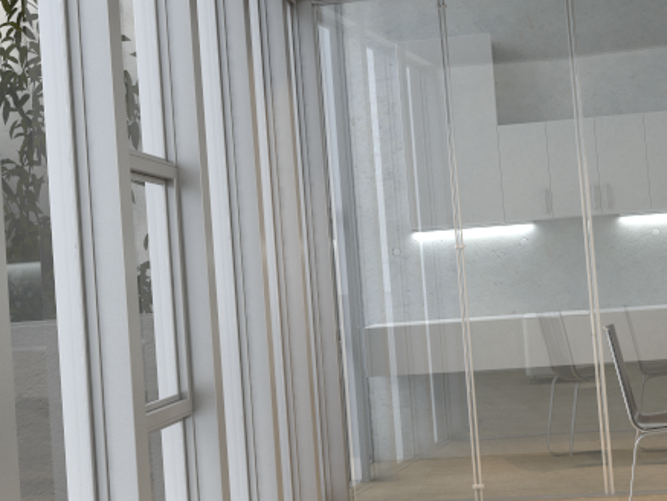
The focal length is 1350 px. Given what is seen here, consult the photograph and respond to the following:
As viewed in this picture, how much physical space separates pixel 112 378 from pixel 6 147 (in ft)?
2.44

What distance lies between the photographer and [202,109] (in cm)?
454

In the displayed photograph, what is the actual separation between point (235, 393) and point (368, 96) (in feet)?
7.96

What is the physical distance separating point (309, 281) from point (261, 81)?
1.32 m

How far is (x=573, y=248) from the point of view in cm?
701

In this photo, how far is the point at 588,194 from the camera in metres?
7.01

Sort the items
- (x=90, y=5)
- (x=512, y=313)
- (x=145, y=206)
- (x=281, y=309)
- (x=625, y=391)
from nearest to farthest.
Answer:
(x=90, y=5), (x=145, y=206), (x=625, y=391), (x=281, y=309), (x=512, y=313)

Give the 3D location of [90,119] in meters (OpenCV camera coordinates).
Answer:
(-0.64, -0.35, 3.56)

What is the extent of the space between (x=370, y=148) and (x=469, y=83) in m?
0.62

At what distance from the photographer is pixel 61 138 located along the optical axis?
11.4ft

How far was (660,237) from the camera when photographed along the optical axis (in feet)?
22.7

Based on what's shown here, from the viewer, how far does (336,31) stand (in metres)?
7.21

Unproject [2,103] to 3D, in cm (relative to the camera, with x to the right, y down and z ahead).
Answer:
(-76, -34, 309)

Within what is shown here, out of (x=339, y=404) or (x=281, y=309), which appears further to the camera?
(x=339, y=404)

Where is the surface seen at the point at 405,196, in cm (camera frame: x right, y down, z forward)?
(38, -29, 712)

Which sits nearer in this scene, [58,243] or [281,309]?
[58,243]

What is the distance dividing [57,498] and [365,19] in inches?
173

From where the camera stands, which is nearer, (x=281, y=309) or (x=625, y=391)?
(x=625, y=391)

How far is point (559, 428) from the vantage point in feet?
23.0

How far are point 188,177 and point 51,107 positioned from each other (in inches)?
42.6

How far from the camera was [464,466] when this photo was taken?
23.1ft

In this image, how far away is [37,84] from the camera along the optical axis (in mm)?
3326

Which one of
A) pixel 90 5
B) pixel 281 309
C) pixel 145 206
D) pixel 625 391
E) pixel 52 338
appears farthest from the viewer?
pixel 281 309
